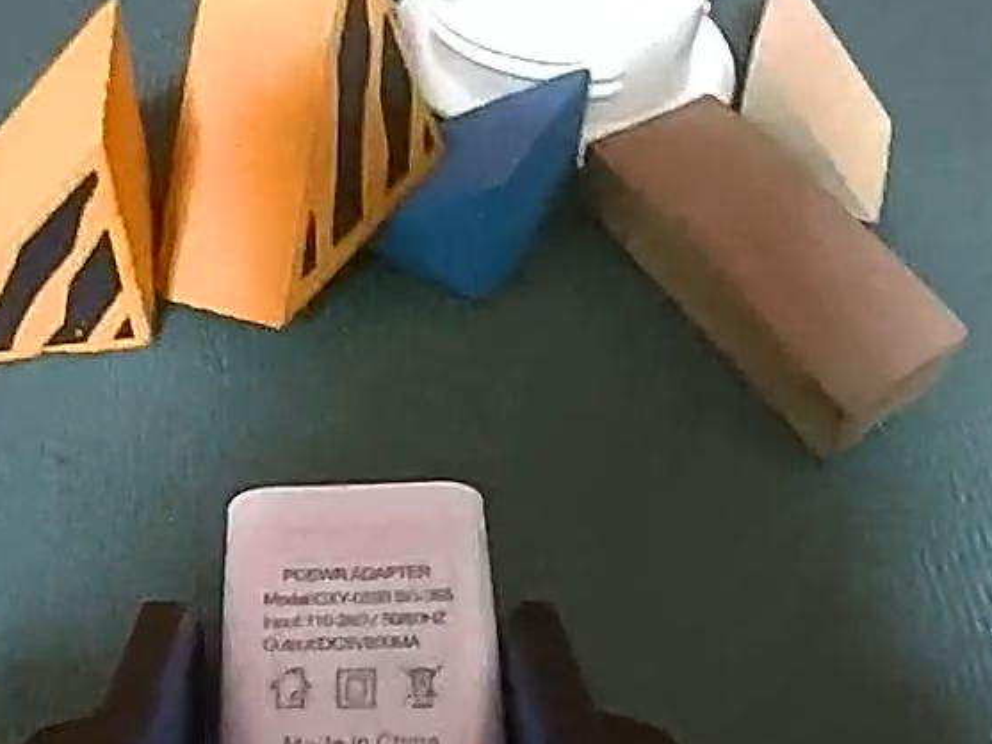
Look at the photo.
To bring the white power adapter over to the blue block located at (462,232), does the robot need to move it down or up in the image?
up
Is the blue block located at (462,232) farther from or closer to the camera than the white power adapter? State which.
farther
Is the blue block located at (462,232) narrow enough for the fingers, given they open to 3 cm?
yes
